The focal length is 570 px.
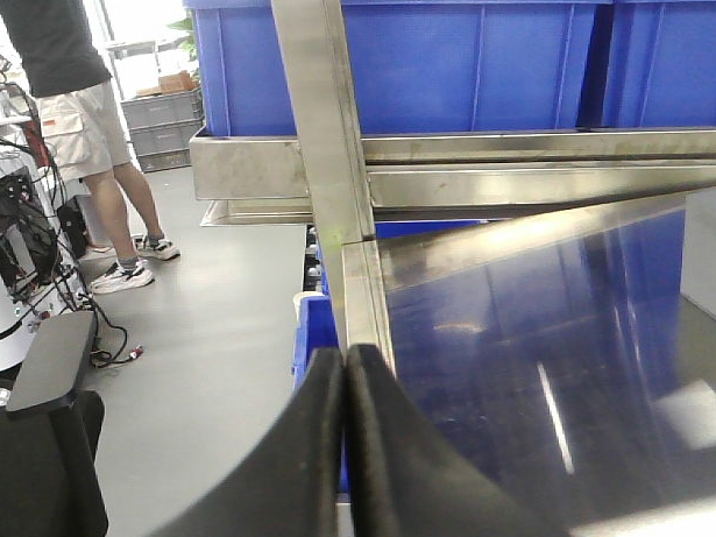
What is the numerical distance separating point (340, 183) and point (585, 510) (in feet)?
1.339

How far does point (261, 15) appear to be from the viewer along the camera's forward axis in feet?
1.988

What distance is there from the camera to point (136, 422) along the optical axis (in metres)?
1.704

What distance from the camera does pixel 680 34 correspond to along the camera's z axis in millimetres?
639

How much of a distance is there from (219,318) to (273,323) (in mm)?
234

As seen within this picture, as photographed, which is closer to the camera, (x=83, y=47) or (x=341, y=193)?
(x=341, y=193)

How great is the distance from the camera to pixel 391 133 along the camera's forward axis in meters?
0.680

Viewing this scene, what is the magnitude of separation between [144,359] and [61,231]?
1.744 feet

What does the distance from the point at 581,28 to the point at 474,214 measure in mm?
237

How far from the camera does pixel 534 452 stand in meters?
0.317

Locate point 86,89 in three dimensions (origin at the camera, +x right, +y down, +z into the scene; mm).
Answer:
(-1060, -701, 2207)

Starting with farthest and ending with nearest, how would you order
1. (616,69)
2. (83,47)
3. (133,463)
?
(83,47) > (133,463) > (616,69)

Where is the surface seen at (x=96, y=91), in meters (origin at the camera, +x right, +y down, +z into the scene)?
(-1.042, -0.705, 2.247)

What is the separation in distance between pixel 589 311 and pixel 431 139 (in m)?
0.273

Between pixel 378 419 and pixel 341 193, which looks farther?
pixel 341 193

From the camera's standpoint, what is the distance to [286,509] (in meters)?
0.065

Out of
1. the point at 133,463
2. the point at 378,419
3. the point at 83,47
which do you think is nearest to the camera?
the point at 378,419

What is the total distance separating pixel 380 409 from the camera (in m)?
0.091

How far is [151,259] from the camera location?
2823mm

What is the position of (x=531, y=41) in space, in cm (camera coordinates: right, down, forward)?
(19.2, -25.2, 63.5)

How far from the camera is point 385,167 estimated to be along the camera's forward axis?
62.5cm

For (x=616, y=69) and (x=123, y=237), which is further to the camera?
(x=123, y=237)

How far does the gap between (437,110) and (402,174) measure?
11.2 centimetres
